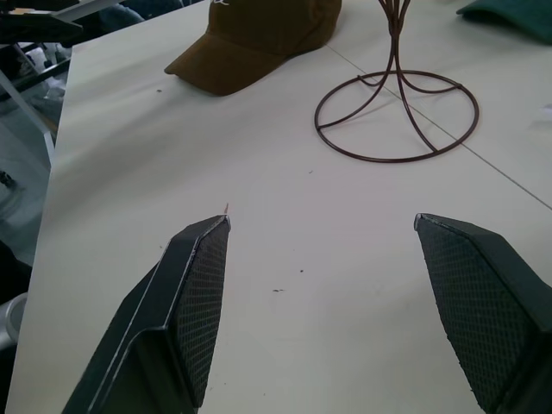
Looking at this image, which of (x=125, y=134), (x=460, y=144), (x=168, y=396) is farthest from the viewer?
(x=125, y=134)

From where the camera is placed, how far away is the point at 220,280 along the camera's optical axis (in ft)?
0.292

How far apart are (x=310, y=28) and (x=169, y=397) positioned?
472 millimetres

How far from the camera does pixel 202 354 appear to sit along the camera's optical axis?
0.072m

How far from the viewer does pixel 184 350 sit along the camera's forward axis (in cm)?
6.2

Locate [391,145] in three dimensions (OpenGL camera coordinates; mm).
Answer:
(111, 57, -314)

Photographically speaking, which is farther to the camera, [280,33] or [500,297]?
[280,33]

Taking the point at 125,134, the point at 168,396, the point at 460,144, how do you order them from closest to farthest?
the point at 168,396, the point at 460,144, the point at 125,134

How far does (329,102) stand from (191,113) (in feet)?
0.579

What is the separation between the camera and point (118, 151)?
0.412m

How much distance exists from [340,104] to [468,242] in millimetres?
323

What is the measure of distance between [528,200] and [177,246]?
0.888 feet

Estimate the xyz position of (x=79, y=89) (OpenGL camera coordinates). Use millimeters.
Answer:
(-315, 193, -558)

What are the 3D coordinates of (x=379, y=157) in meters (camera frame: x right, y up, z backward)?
(0.098, 0.044, -0.308)

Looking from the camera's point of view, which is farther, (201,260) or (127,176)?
(127,176)

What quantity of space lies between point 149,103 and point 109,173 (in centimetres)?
14.3

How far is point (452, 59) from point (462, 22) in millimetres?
88

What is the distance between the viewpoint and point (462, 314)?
76mm

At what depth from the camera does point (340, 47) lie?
46.0 centimetres

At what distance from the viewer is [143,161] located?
15.21 inches

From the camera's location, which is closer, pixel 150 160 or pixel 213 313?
pixel 213 313

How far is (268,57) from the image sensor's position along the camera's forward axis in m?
0.452

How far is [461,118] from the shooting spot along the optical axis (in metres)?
0.315
